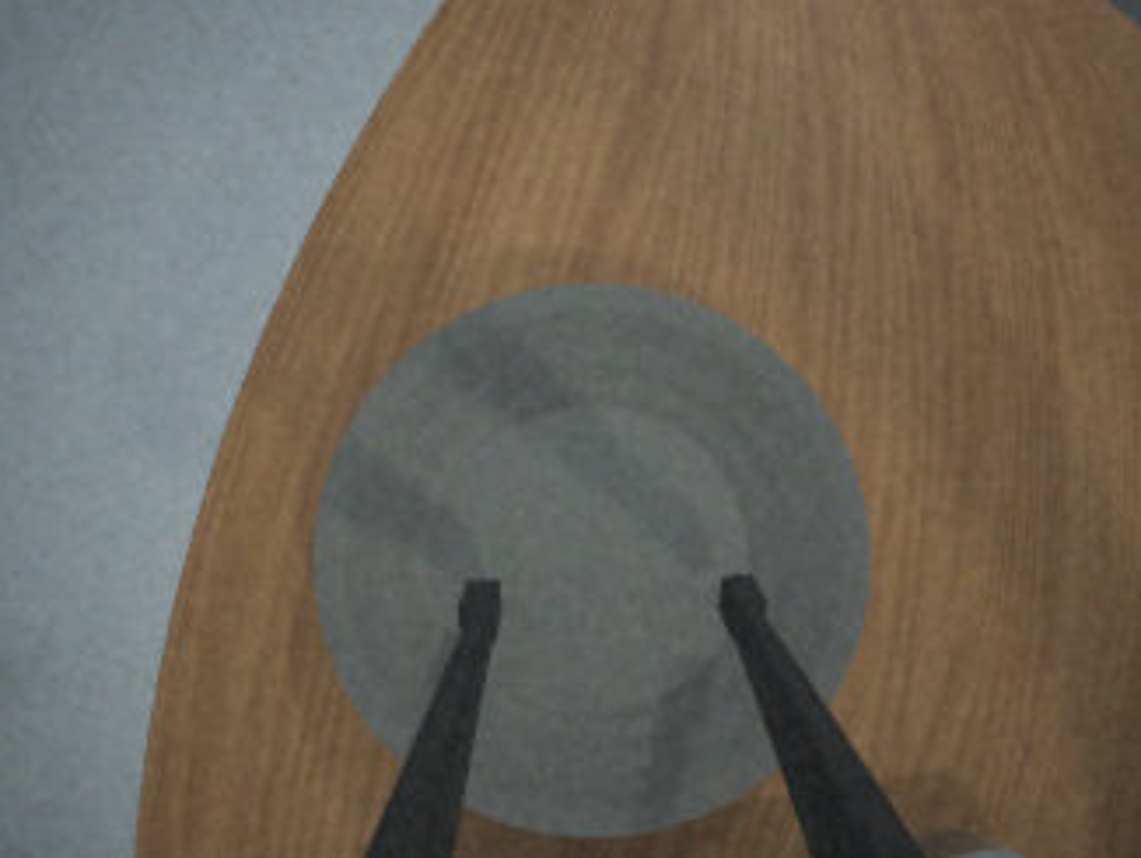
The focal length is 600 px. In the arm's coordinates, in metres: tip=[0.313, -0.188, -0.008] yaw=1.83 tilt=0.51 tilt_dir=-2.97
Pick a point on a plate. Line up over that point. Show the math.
Plate: at (589, 548)
Where the gripper would land: (607, 596)
Error right in the image ≈ -0.006 m
Error up in the image ≈ 0.014 m
Image right, in the arm's axes = (cos(yaw), sin(yaw)) = (cos(1.83), sin(1.83)) = (-0.256, 0.967)
Image up, in the arm's axes = (-sin(yaw), cos(yaw)) = (-0.967, -0.256)
Move = error right · image right + error up · image up = -0.006 · (-0.256, 0.967) + 0.014 · (-0.967, -0.256) = (-0.012, -0.009) m
New position = tip + move = (0.313, -0.188) + (-0.012, -0.009) = (0.301, -0.197) m
Length of the move = √((-0.012)² + (-0.009)²) = 0.015 m
Lined up before the move (within 0.02 m)? 0.015 < 0.02, so yes
